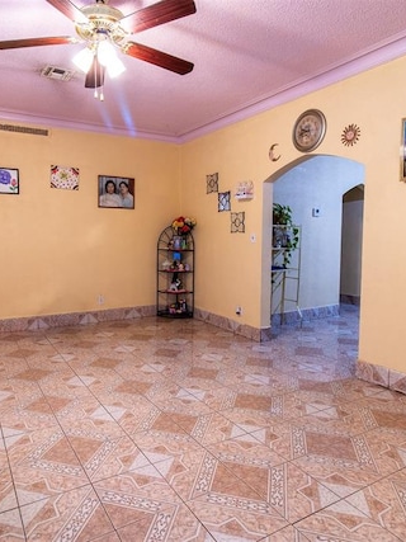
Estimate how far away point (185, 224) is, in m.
5.96
